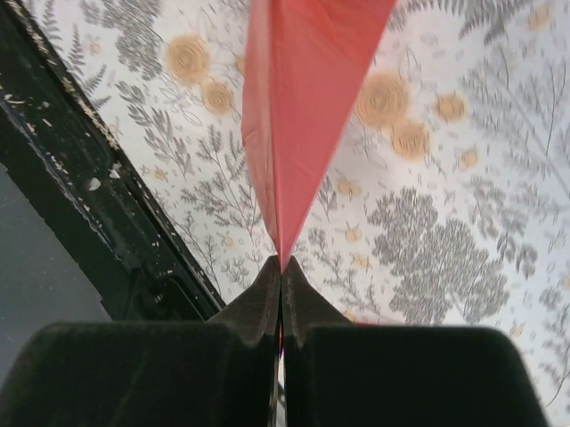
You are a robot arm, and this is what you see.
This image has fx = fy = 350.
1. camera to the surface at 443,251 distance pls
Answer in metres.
0.318 metres, roughly.
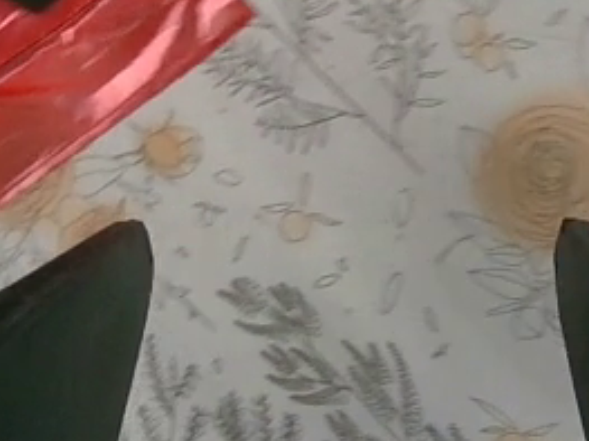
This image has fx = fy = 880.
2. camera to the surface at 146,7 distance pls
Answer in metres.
0.274 metres, roughly.
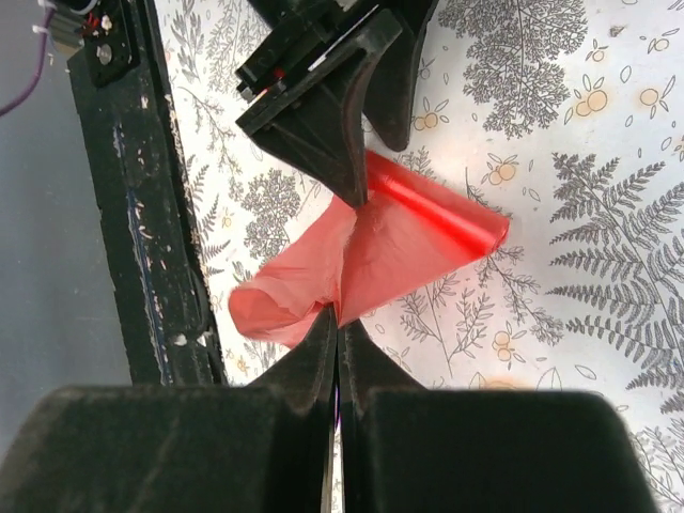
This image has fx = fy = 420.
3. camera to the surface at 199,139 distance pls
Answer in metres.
0.382 metres, roughly.
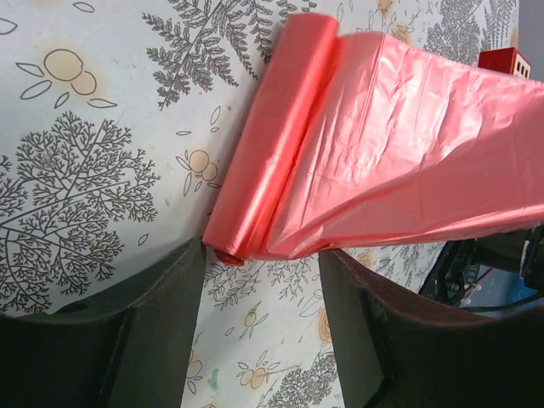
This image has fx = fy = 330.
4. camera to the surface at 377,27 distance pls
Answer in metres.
0.225 metres, roughly.
